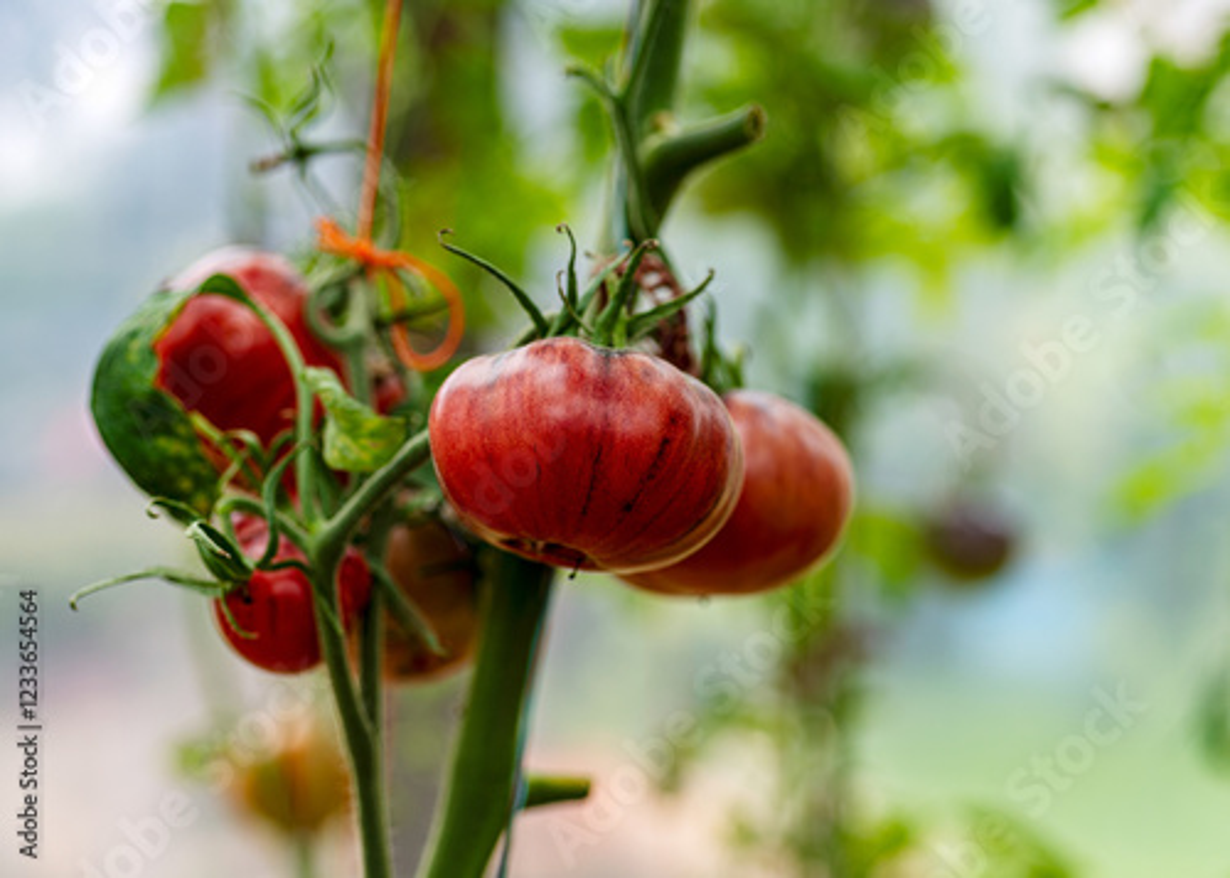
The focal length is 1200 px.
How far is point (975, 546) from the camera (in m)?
1.402
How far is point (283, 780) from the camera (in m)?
0.953
